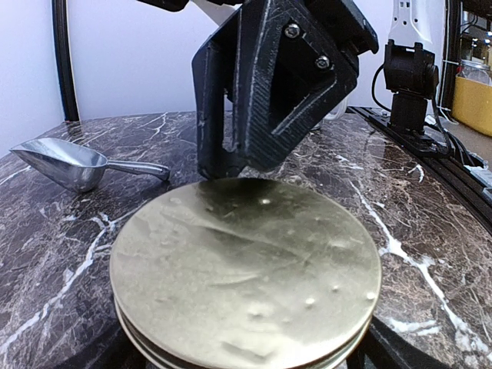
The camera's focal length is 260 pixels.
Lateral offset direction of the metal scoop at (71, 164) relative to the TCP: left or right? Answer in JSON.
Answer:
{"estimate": "left"}
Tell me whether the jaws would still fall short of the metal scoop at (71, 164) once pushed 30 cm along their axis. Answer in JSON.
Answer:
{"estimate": false}
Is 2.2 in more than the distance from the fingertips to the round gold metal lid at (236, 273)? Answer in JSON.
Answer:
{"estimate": true}
